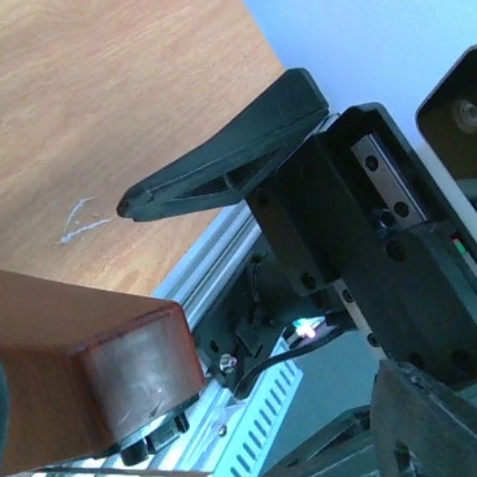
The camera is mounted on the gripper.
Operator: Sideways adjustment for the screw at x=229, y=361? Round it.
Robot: right by 3 centimetres
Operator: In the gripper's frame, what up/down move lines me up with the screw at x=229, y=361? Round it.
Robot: down by 21 centimetres
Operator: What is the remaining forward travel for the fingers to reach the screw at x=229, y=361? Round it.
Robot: roughly 23 centimetres
